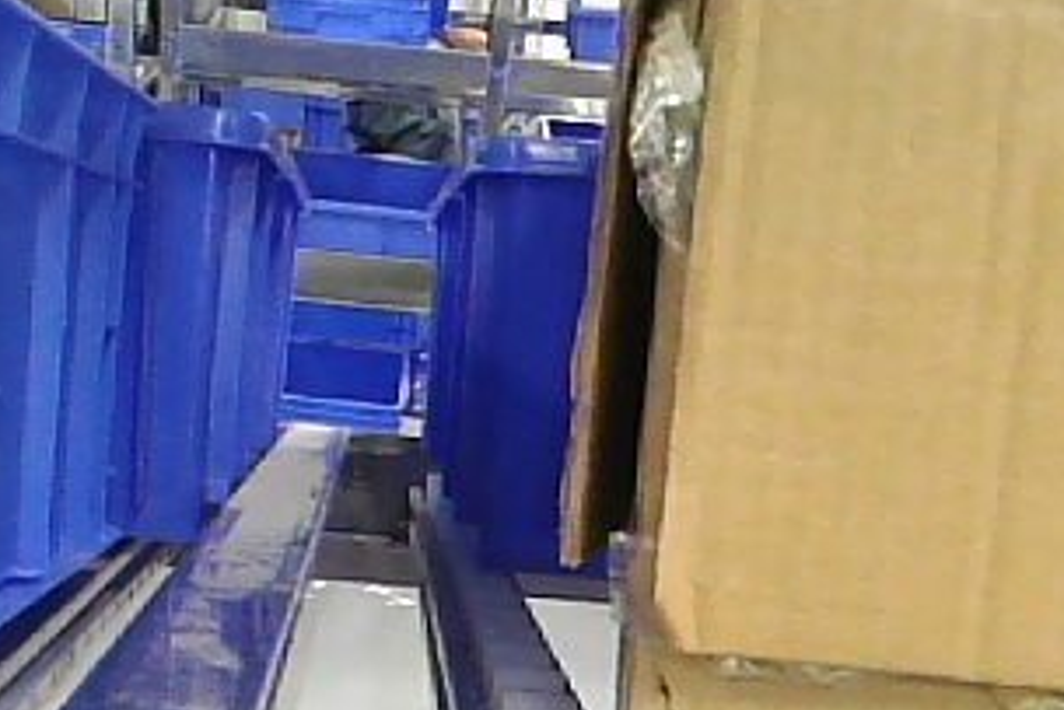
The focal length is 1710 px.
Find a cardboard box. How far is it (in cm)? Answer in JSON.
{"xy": [1041, 372], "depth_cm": 34.9}
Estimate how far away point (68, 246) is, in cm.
51.3
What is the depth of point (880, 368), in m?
0.351
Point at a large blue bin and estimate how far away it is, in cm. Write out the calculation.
Position in the image: (218, 222)
Opposite edges: (207, 500), (224, 112)
Span in pixels = √((224 − 207)² + (500 − 112)²) = 388 px
Physical span ≈ 15.6 cm
Distance from the camera = focal length × physical span ÷ span in pixels = 1710 × 15.6 ÷ 388 = 68.8 cm
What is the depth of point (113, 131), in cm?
55.9
